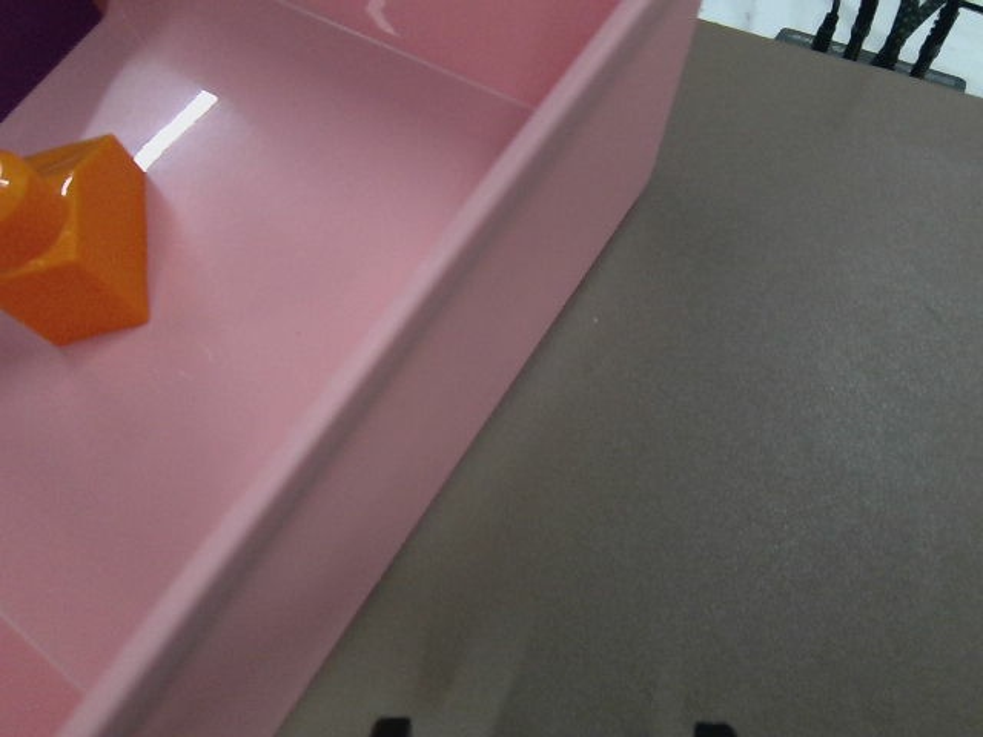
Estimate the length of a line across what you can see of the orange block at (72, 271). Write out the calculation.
True size ≈ 6.1 cm
Opposite edges: (69, 146), (75, 339)
Apparent size = √((75 − 69)² + (339 − 146)²) = 193 px
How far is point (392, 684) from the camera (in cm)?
18.0
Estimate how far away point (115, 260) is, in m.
0.215
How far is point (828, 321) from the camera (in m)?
0.209
